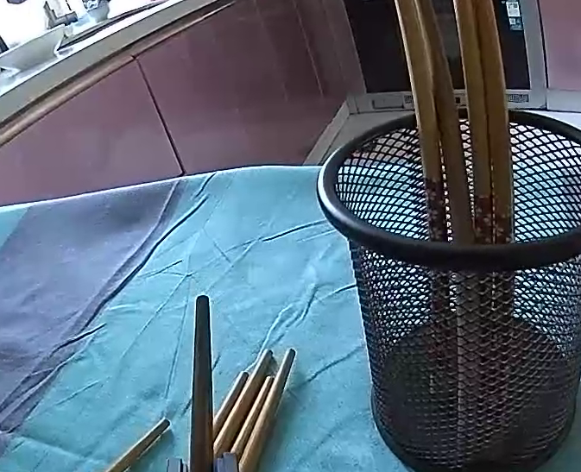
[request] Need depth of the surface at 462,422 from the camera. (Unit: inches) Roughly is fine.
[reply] 6
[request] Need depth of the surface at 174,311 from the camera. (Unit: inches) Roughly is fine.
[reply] 11
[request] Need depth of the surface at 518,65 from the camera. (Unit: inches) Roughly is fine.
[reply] 81
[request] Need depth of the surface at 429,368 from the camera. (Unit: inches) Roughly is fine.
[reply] 6
